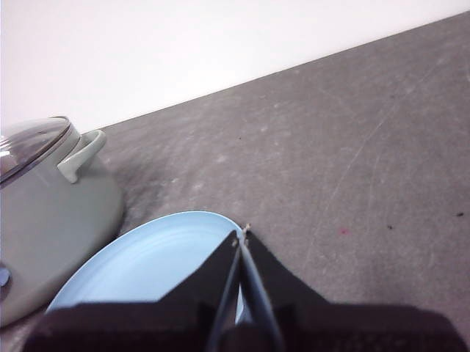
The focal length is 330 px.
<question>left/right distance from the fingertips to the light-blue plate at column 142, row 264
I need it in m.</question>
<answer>left 0.101m</answer>
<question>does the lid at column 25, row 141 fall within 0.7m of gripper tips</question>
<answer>yep</answer>
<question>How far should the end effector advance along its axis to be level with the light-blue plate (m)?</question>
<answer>0.173m</answer>
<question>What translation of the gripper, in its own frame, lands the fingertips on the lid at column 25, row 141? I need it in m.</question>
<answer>left 0.281m, down 0.044m, forward 0.306m</answer>
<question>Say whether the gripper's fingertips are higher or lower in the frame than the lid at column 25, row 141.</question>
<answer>lower</answer>
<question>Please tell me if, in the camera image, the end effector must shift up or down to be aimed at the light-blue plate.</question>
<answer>down</answer>
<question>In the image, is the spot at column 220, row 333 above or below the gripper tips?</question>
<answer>below</answer>
